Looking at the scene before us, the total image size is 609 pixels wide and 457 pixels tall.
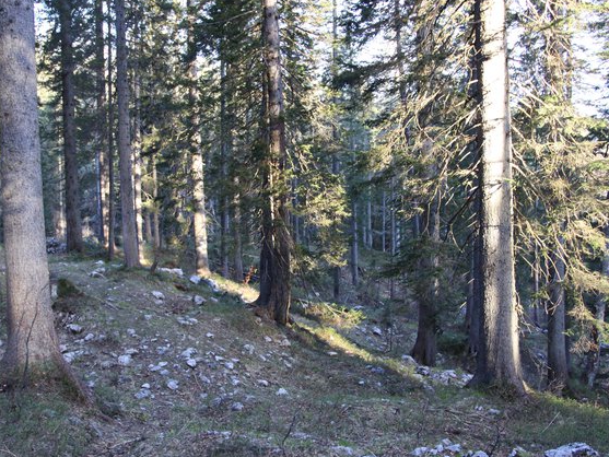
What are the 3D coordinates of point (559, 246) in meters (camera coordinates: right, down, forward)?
(4.51, 0.32, 8.00)

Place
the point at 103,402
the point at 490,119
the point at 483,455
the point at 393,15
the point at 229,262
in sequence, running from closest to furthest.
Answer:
the point at 483,455 → the point at 103,402 → the point at 490,119 → the point at 393,15 → the point at 229,262

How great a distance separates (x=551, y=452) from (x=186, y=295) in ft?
34.9

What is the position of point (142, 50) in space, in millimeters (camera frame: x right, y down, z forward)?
(-6369, -6983, 17106)

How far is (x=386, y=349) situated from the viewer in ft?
54.1

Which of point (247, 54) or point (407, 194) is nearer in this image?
point (407, 194)

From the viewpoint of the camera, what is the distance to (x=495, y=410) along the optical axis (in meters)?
7.17

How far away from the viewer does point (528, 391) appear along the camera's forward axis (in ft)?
27.4

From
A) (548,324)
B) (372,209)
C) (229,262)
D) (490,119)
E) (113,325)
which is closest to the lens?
(490,119)

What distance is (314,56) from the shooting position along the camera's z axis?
49.5ft

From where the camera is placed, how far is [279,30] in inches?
475

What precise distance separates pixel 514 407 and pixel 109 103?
1840cm

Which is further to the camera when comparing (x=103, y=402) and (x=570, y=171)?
(x=570, y=171)

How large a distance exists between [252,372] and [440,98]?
7.02m

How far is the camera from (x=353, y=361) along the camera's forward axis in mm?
11790

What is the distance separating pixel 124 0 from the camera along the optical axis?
13.9 metres

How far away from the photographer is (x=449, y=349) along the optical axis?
18541 millimetres

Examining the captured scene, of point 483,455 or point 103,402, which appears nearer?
point 483,455

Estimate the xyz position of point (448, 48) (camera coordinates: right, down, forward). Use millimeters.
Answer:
(3125, -3904, 9690)

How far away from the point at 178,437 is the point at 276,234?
6.85m

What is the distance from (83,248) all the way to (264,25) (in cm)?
1224

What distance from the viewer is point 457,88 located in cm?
964

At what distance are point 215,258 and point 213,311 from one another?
1704 cm
